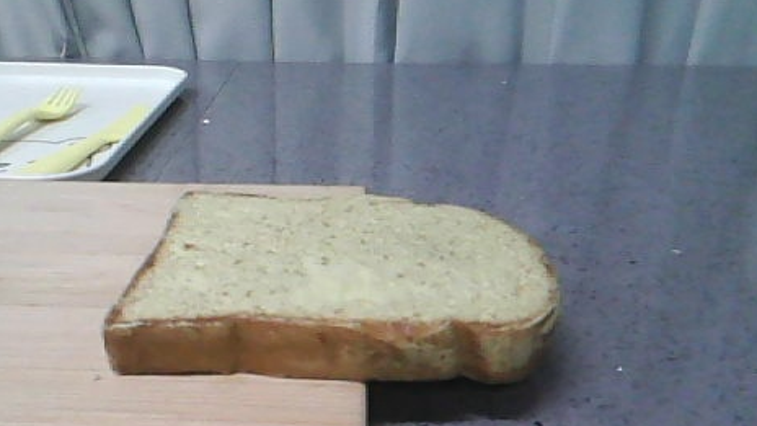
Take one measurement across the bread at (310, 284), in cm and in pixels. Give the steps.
True span ~ 13.9 cm
Opposite edges: (136, 278), (558, 293)
Apparent span = sqrt((558 - 136)**2 + (293 - 278)**2) = 422 px
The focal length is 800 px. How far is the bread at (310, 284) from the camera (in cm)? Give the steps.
Depth = focal length * true span / apparent span = 800 * 13.9 / 422 = 26.4 cm
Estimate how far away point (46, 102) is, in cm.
56.5
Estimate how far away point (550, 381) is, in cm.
27.6
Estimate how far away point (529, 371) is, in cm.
25.6
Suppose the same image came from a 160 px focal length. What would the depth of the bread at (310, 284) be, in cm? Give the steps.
Depth = focal length * true span / apparent span = 160 * 13.9 / 422 = 5.3 cm
